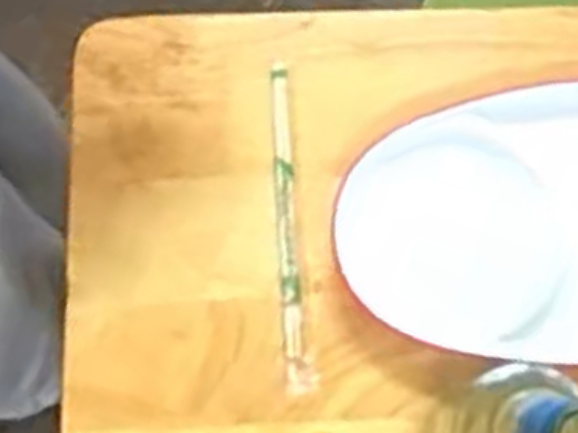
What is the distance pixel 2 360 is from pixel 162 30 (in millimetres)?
240

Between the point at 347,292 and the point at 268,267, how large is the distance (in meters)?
0.05

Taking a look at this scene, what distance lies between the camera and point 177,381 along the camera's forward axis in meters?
0.72

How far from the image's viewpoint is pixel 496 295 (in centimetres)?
70.6

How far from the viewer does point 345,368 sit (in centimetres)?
72.9

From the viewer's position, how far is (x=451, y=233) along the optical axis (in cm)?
72.0

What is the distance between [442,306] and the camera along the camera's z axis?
0.71 meters

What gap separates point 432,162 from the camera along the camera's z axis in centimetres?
73.0

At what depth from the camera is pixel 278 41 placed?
2.546ft

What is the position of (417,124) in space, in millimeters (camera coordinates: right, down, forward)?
(84, -60, 742)

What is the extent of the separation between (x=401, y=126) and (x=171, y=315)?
19.0 centimetres

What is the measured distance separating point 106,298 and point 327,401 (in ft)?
0.50

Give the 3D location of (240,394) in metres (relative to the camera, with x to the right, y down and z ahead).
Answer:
(-0.030, 0.110, 0.723)

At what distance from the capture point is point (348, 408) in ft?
2.36

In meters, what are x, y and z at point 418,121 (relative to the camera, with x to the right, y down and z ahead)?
(0.086, -0.062, 0.744)

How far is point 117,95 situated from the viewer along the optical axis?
76.6cm

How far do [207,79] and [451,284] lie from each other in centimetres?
21.5

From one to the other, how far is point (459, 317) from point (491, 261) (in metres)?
0.04
